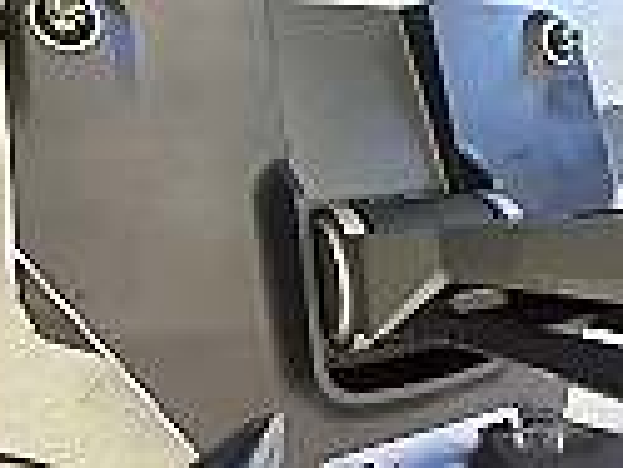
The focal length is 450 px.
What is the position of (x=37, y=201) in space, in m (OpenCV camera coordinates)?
(-0.217, -0.026, 0.375)

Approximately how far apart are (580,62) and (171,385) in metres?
0.606

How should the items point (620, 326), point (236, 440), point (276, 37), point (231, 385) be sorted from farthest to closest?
1. point (276, 37)
2. point (231, 385)
3. point (620, 326)
4. point (236, 440)

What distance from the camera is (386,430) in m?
0.412

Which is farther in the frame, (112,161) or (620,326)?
(112,161)

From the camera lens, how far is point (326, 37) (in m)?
0.517

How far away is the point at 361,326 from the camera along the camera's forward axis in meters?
0.333

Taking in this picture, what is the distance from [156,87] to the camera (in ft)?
1.348

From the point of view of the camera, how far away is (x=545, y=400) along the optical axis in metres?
0.478

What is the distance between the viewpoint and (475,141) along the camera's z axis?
0.499 meters

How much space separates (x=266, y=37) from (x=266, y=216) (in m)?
0.181

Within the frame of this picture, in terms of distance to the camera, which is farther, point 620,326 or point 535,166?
point 535,166

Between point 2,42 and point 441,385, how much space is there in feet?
1.544

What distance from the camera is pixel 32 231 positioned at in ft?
1.216

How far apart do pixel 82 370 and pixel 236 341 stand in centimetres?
39.1

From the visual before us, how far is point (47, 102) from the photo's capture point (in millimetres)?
387

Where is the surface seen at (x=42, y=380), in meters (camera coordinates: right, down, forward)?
(-0.369, 0.203, 0.650)

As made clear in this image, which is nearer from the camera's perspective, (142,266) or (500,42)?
(142,266)

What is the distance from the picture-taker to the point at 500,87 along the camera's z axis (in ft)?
1.712

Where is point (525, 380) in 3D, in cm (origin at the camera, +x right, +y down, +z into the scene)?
(23.1, 15.9, 47.2)

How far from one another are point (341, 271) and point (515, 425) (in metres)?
0.287

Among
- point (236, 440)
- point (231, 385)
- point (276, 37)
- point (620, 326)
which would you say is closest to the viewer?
point (236, 440)

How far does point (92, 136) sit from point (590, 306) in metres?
0.388
